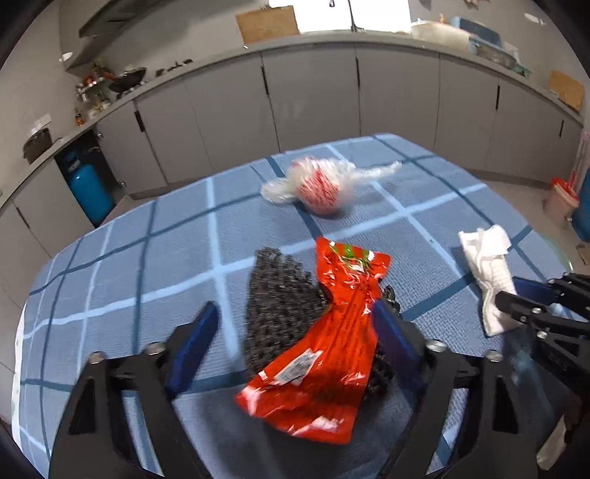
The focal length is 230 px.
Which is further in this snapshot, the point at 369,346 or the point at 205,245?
the point at 205,245

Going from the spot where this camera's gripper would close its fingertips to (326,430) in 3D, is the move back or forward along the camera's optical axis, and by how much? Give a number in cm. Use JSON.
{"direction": "back", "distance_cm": 4.5}

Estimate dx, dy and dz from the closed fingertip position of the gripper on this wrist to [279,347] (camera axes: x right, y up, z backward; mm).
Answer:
(-8, -31, -1)

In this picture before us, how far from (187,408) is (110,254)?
0.27 meters

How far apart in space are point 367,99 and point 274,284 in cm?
106.2

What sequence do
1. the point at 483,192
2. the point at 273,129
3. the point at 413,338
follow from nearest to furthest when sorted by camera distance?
the point at 413,338
the point at 483,192
the point at 273,129

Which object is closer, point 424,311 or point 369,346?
point 369,346

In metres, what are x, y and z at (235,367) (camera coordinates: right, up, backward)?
(-0.042, -0.092, -0.146)

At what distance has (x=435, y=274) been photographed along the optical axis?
0.18m

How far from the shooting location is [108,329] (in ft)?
0.57

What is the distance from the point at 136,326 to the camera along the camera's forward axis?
17.9 cm

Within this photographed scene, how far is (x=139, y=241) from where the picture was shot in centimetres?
27.1

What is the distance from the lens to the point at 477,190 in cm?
24.5

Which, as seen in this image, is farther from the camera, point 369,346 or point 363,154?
point 363,154

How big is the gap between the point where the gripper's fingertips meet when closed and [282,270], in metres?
0.04

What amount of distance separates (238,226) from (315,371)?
0.18 meters

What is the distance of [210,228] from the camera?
25.7cm

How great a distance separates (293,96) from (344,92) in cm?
24.3

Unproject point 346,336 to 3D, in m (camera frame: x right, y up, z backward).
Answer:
(0.033, -0.057, -0.128)

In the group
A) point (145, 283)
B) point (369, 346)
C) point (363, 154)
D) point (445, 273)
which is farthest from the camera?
point (363, 154)

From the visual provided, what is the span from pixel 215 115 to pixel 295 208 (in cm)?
104.6

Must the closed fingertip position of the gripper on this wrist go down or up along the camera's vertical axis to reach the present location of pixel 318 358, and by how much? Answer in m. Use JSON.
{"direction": "down", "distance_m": 0.032}

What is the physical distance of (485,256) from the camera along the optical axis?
0.15 metres

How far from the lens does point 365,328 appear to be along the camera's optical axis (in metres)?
0.13

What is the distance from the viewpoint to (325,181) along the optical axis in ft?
0.71

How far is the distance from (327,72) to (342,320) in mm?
1058

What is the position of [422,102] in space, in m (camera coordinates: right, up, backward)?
(0.628, 0.676, -0.819)
